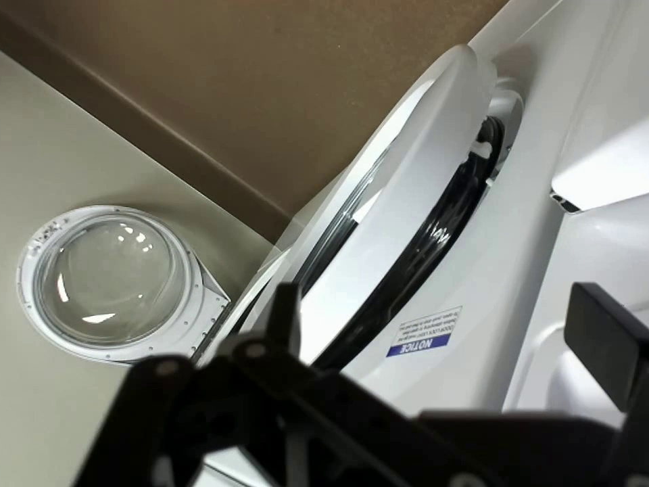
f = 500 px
**Tell me how far into the scene the surface at (39, 335) sits, measured from the camera. (Unit: meters) Round it. Answer in a sentence.**
The picture puts the surface at (39, 335) at a depth of 1.5 meters.

**camera to the surface at (413, 152) longer than camera to the surface at (286, 149)?**
No

**Need depth of the surface at (5, 113) from the camera. (Unit: meters) Round it. Answer in a sentence.**
The range from the camera to the surface at (5, 113) is 1.6 meters.

